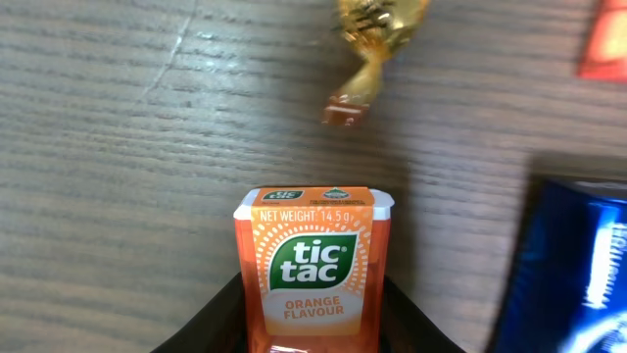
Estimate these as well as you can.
Which one's nearer, pixel x=458, y=228 or the orange mint box at x=313, y=265? Reply in plain English.
Answer:
That would be the orange mint box at x=313, y=265.
Give the depth of pixel x=18, y=100 relative to the camera. I need it in centimeters. Reply in plain English.
Answer:
8.3 centimetres.
Depth reading at pixel x=457, y=185, in centimeters? Reply in plain English.
Answer:
About 8.8 centimetres from the camera.
Need depth of pixel x=427, y=255 from the camera. I need it in centimeters. Reply in plain English.
Answer:
9.3 centimetres from the camera.
